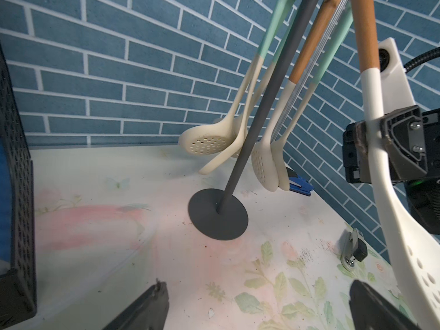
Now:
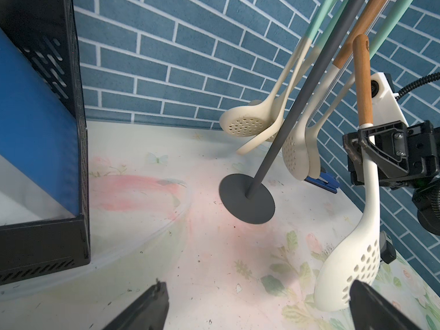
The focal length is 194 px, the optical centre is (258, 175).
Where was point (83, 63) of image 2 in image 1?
[20, 88]
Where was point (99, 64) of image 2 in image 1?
[41, 88]
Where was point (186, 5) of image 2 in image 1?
[136, 22]
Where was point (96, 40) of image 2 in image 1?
[34, 63]
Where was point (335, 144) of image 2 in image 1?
[306, 147]
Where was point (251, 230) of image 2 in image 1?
[224, 248]
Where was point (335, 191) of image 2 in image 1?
[309, 194]
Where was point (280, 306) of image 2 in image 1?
[256, 323]
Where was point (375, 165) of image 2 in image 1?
moved
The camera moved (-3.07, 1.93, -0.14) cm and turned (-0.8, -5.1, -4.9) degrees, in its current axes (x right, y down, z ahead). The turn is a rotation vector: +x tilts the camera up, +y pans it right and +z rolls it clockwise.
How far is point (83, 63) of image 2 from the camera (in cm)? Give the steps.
In image 1: (20, 88)
Lens distortion: small, but non-square pixels can throw off triangulation
Estimated depth ≈ 35.3 cm
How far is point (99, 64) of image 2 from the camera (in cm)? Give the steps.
In image 1: (41, 88)
Lens distortion: small, but non-square pixels can throw off triangulation
Estimated depth ≈ 36.7 cm
